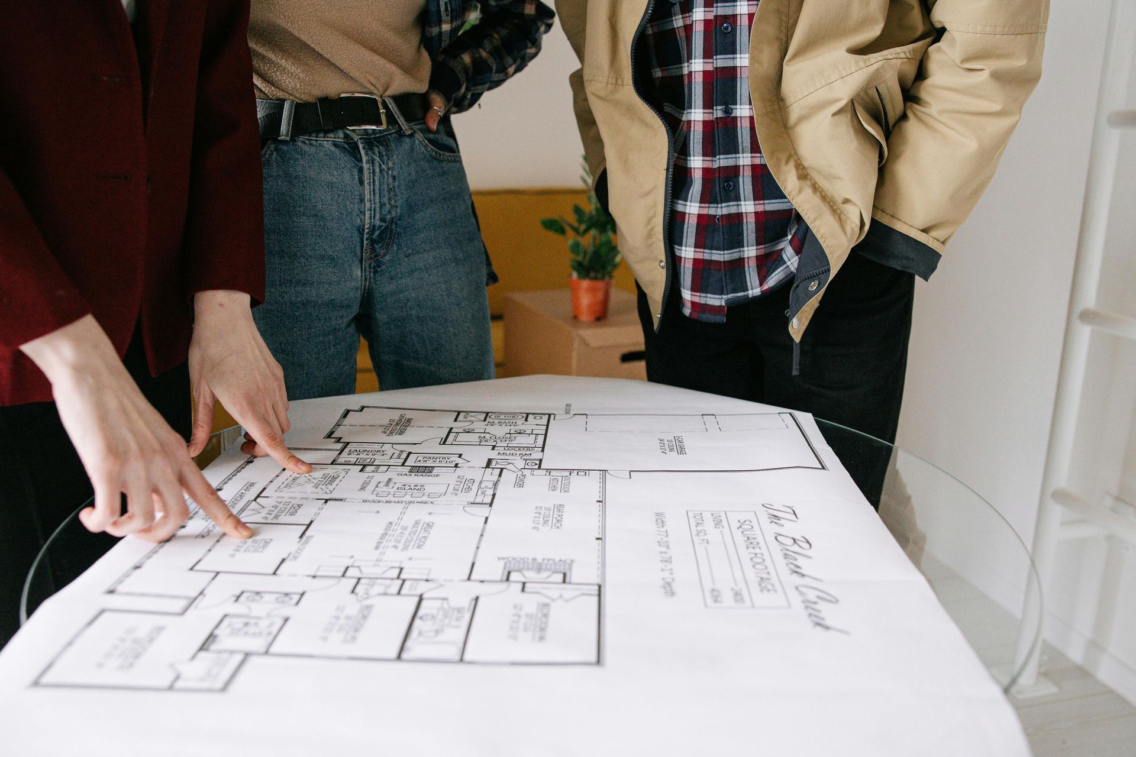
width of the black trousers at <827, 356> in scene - 0.40 meters
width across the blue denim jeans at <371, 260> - 0.39 meters
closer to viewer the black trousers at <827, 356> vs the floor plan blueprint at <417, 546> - The floor plan blueprint
